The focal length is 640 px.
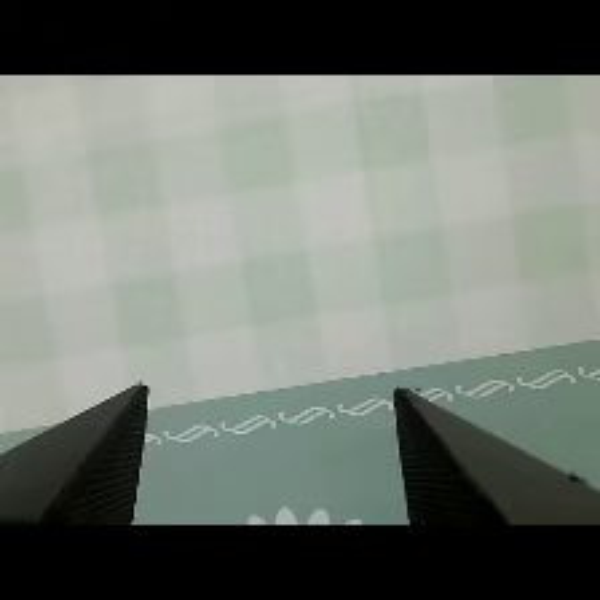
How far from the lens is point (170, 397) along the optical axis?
38.4 cm

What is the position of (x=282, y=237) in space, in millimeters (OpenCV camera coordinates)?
(2, -42, 372)

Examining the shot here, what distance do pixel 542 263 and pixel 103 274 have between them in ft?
0.834

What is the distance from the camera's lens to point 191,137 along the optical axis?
37.1 cm

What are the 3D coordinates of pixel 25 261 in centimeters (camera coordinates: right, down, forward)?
(-15.1, -2.9, 38.2)

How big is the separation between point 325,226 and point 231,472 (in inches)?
6.16

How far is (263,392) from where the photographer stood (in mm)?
380

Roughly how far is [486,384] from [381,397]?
0.061 metres

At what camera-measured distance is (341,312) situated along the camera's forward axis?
374 mm

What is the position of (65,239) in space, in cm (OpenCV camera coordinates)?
(-12.6, -4.2, 38.0)

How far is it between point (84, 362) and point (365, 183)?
0.196 m

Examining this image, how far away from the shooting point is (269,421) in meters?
0.381

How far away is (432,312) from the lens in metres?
0.372

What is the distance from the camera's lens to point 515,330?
0.370m

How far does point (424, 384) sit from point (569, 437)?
89mm

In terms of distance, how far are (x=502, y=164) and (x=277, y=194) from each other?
0.128 metres

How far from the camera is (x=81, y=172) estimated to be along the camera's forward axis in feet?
1.234

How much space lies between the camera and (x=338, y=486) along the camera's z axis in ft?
1.253
